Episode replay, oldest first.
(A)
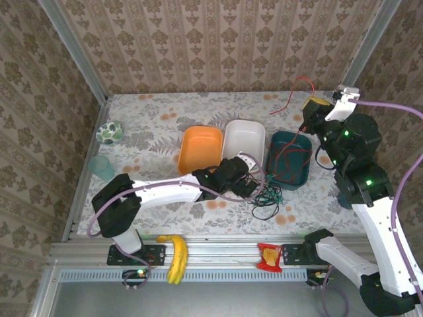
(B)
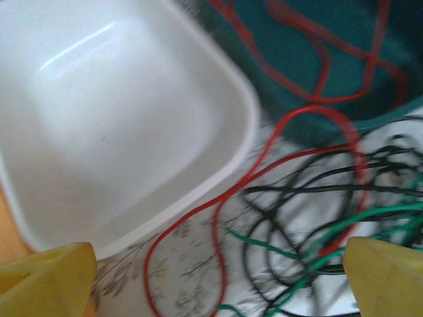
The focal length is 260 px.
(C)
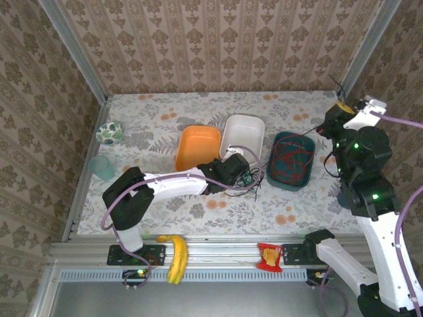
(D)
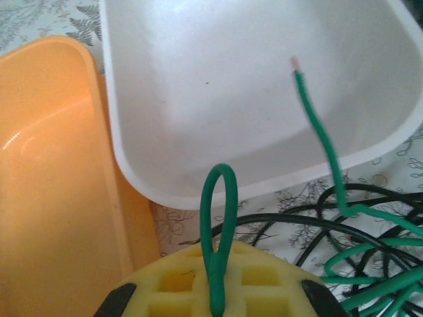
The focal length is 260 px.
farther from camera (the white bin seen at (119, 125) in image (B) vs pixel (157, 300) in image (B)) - The white bin seen at (119, 125) in image (B).
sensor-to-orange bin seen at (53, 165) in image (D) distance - 227 millimeters.
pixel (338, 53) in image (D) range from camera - 190 millimeters.
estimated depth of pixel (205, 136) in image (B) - 224 millimeters.
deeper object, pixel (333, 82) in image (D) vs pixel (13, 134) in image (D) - Pixel (13, 134) in image (D).
